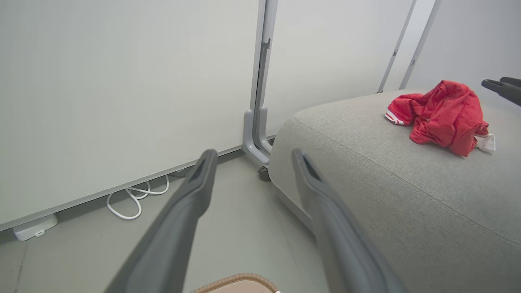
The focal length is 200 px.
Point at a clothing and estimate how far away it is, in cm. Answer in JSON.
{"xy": [442, 112], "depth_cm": 37.8}
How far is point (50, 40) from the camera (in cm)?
37.7
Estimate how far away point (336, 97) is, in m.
1.16
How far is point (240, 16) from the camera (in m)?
0.61
